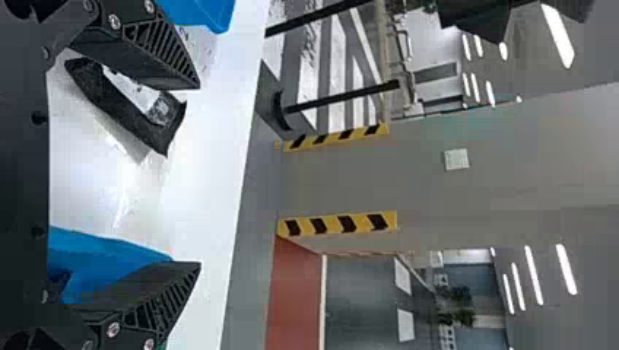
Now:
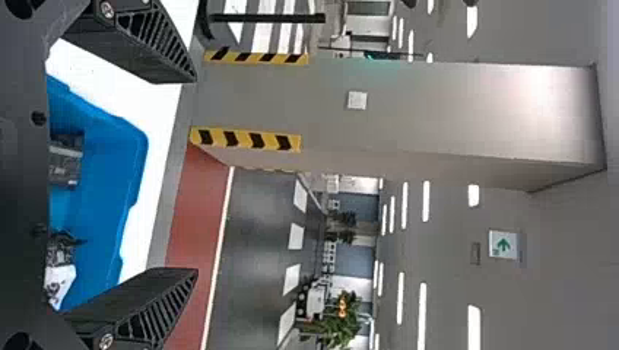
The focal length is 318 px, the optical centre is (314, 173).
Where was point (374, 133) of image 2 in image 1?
[488, 194]
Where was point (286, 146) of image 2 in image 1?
[382, 225]
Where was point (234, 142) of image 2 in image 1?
[323, 228]
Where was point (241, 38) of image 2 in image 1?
[317, 123]
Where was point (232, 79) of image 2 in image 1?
[313, 163]
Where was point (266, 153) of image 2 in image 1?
[360, 236]
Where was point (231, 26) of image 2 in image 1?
[305, 114]
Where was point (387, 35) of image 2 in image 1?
[460, 93]
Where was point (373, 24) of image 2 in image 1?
[442, 86]
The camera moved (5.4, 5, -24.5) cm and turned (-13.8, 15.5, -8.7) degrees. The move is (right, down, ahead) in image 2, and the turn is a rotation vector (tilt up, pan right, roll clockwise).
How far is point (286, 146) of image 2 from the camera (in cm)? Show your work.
Match in image 1: (382, 225)
Lens distortion: small
Corrected for the turn = (382, 225) rotated by (13.8, -15.5, 8.7) degrees = (292, 150)
Disparity in x = 292 - 286 = 6 px, too small to triangulate
Estimated depth ≈ 218.0 cm
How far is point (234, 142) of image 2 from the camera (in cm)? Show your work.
Match in image 1: (323, 228)
Lens distortion: small
Corrected for the turn = (323, 228) rotated by (13.8, -15.5, 8.7) degrees = (233, 145)
Disparity in y = 145 - 142 = 3 px, too small to triangulate
Estimated depth ≈ 224.3 cm
